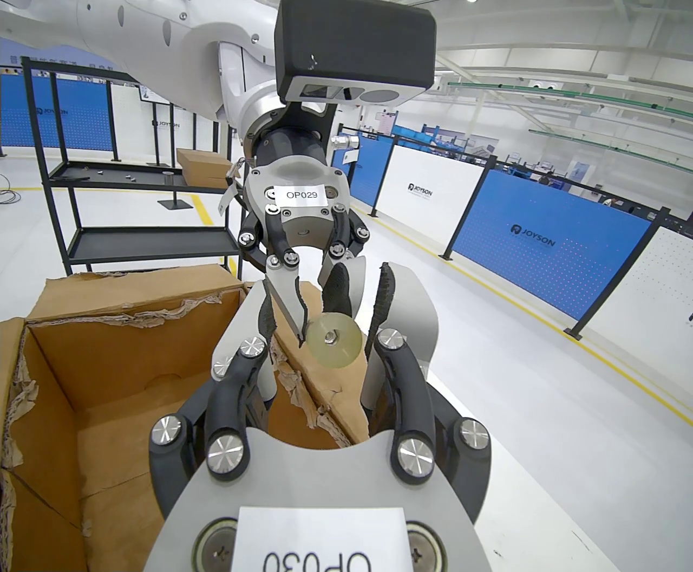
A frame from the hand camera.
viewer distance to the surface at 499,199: 2428 millimeters
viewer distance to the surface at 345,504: 53 millimeters
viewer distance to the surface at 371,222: 3370 millimeters
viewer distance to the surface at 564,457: 1098 millimeters
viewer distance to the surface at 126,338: 303 millimeters
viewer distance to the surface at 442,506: 52 millimeters
